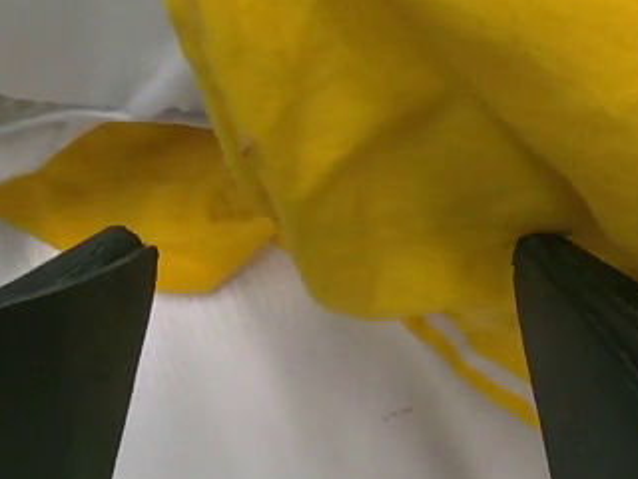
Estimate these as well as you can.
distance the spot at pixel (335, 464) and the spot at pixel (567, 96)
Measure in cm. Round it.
20 cm.
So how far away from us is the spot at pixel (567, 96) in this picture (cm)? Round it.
9 cm.
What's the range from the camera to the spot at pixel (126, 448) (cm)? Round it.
26 cm.
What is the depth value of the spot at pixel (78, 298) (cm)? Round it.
11 cm.
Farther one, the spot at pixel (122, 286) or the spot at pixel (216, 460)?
The spot at pixel (216, 460).
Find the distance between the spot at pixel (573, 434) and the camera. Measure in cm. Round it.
11 cm.
